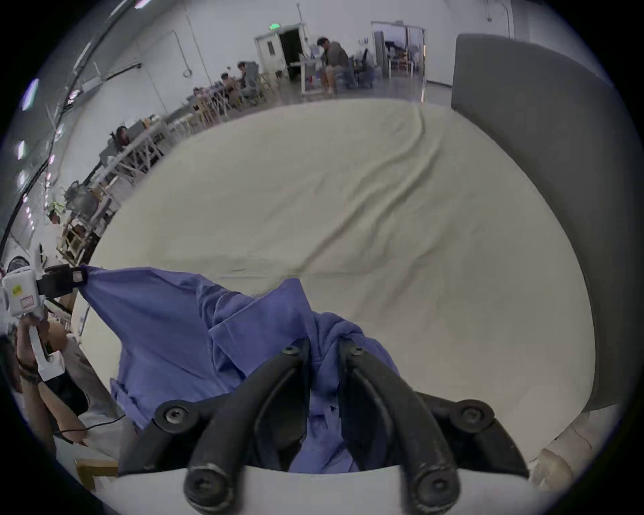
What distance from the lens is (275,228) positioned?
34.5 centimetres

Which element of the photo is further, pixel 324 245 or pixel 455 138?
pixel 455 138

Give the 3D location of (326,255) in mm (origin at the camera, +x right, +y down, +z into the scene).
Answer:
(8, -4, 296)

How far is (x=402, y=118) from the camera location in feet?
1.907

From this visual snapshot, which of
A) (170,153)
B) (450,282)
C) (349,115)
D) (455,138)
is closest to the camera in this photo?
(450,282)

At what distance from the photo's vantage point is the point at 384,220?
1.039ft

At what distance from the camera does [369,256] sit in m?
0.284

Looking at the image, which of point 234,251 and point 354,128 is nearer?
point 234,251

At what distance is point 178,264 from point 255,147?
472 millimetres

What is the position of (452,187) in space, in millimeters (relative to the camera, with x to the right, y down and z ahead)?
(289, -155, 340)

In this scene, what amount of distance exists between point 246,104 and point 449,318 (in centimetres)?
510.3

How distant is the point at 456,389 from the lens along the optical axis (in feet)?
0.532

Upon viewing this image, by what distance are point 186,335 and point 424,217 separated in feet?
1.318

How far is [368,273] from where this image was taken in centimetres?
27.0

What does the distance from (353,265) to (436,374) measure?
194mm

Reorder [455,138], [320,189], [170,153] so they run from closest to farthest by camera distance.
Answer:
[320,189] < [455,138] < [170,153]

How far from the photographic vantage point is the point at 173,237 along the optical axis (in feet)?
1.292

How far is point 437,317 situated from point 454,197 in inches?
10.26

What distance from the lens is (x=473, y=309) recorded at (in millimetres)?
210

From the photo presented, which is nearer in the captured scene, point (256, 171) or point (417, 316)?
point (417, 316)

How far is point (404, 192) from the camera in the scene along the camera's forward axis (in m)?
0.346

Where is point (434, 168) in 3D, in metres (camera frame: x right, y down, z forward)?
(0.276, -0.219, 0.382)

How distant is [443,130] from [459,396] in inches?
31.08
